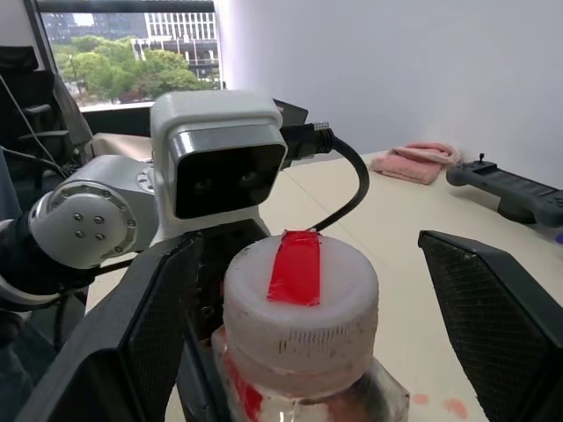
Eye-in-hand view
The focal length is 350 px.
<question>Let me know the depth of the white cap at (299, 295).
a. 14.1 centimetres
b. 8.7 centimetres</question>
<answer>b.</answer>
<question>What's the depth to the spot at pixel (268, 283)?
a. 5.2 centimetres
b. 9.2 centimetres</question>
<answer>b.</answer>
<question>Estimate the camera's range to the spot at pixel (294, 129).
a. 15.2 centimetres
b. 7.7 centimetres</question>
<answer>a.</answer>
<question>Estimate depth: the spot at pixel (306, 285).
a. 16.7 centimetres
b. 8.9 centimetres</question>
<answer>b.</answer>
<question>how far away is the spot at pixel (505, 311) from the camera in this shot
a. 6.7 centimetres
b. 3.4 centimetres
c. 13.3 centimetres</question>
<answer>a.</answer>
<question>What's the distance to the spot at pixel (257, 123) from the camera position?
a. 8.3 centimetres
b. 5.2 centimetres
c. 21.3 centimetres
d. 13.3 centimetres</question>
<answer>d.</answer>
